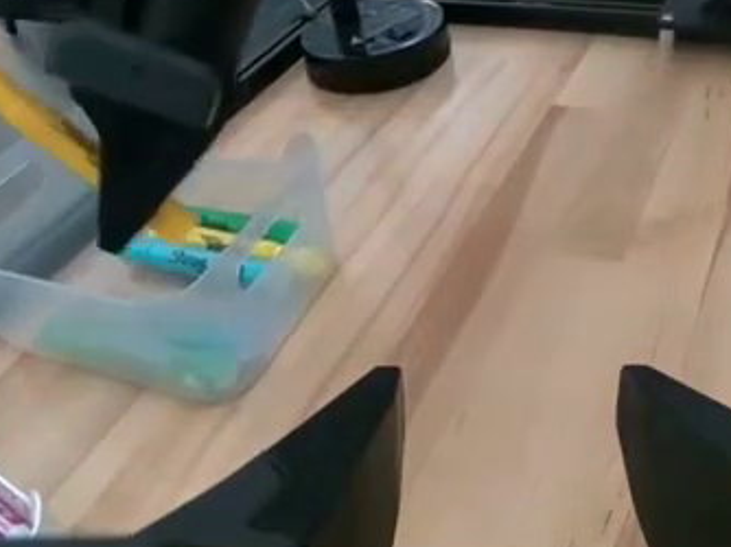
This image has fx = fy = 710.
- Is the white plastic bin at (171, 335) beyond where the jaws end up after a 100 mm advance along their pointing direction? (yes/no)
- yes
- Is the yellow marker at (31, 110) beyond where the jaws end up after a 81 mm advance along their pointing direction? (yes/no)
- yes
- Before grasping, in my camera's picture, do I need to go up or down to point straight at the yellow marker at (31, 110)?
- Needs to go up.
- The white plastic bin at (171, 335) left of the gripper? (yes/no)
- yes
